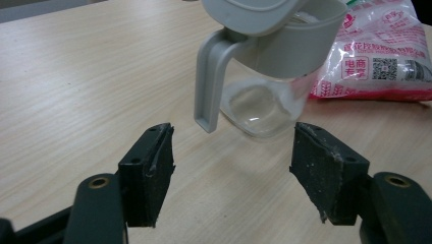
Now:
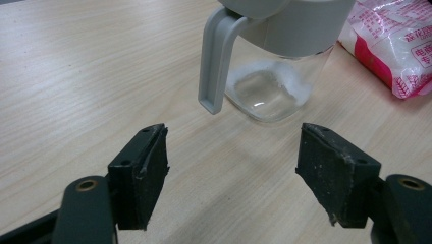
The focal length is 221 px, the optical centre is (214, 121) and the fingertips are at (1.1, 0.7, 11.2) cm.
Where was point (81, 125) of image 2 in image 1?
[80, 145]
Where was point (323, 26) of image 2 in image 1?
[310, 51]
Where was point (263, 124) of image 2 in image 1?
[258, 140]
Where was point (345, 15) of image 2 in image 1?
[331, 39]
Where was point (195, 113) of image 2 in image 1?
[191, 130]
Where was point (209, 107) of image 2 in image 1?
[204, 125]
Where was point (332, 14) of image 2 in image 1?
[319, 39]
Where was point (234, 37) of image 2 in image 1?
[227, 60]
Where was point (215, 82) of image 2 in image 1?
[210, 102]
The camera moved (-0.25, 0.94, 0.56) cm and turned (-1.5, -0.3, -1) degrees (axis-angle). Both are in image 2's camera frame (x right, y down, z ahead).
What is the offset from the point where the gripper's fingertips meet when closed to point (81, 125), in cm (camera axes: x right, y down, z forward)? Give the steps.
In image 1: (80, 145)
Lens distortion: small
Corrected for the turn = (80, 145) rotated by (1.5, 0.3, 1) degrees = (82, 137)
Parallax in y = 137 - 125 = 12 px
Pixels from centre = 137 - 121 = 16 px
Depth = (focal length * move down - pixels from centre * move ahead) / parallax = (221 * 0.94 - 16 * 0.56) / 12 = (207.74 - 8.96) / 12 = 198.78 / 12 = 16.6 cm
Right of the camera = (x - centre x) * depth / focal length = (81 - 214) * 16.6 / 221 = -10.0 cm
Down from the camera = (y - centre y) * depth / focal length = (125 - 121) * 16.6 / 221 = 0.3 cm
Offset = (right, down, depth) - fingertips = (-10.0, 0.3, 16.6) - (1.1, 0.7, 11.2) = (-11.1, -0.4, 5.4) cm
Is that point where the fingertips would close? no
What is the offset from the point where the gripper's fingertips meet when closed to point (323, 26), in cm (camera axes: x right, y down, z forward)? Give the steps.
In image 1: (310, 51)
Lens distortion: small
Corrected for the turn = (310, 51) rotated by (1.5, 0.3, 1) degrees = (313, 46)
Parallax in y = 46 - 26 = 20 px
Pixels from centre = 46 - 121 = -75 px
Depth = (focal length * move down - pixels from centre * move ahead) / parallax = (221 * 0.94 - (-75) * 0.56) / 20 = (207.74 - (-42)) / 20 = 249.74 / 20 = 12.5 cm
Right of the camera = (x - centre x) * depth / focal length = (323 - 214) * 12.5 / 221 = 6.2 cm
Down from the camera = (y - centre y) * depth / focal length = (26 - 121) * 12.5 / 221 = -5.4 cm
Offset = (right, down, depth) - fingertips = (6.2, -5.4, 12.5) - (1.1, 0.7, 11.2) = (5.1, -6.1, 1.3) cm
Is that point where the fingertips would close? no
